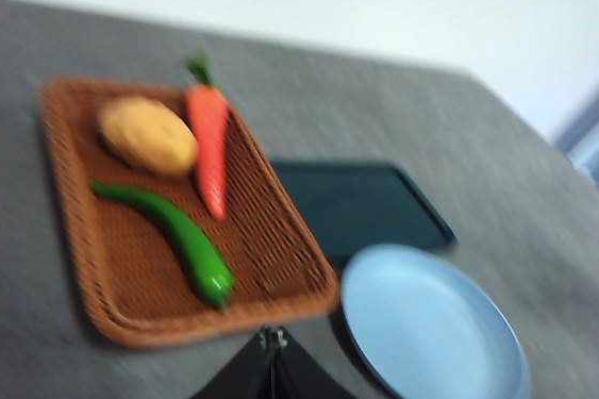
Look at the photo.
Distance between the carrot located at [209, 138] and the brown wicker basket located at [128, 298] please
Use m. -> 0.184
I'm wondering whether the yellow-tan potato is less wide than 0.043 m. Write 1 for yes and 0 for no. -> 0
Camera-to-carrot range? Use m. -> 0.474
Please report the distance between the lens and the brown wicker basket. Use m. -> 0.373
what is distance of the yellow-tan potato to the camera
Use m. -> 0.437
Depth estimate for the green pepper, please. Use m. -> 0.408
